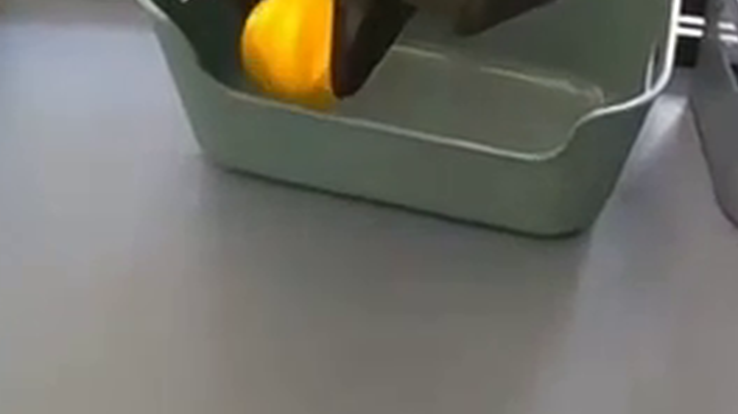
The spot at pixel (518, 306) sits 13.6in from the camera.
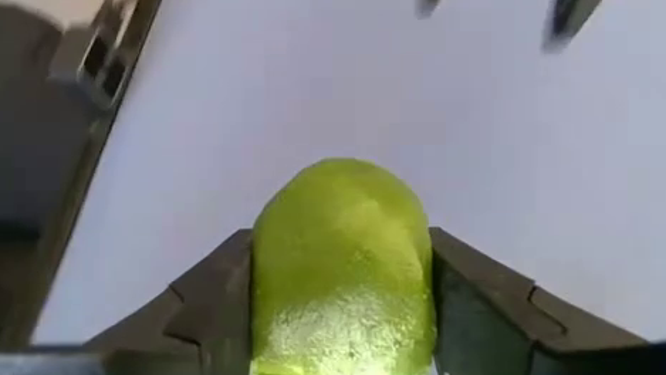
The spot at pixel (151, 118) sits 13.2in from the camera.
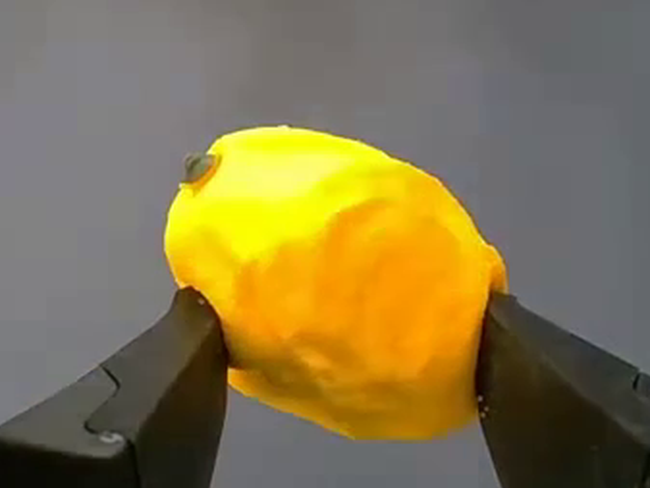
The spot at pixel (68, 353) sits 9.3in from the camera.
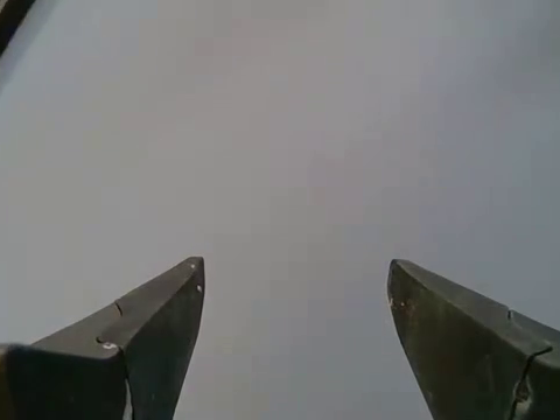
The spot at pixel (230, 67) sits 11.0in from the camera.
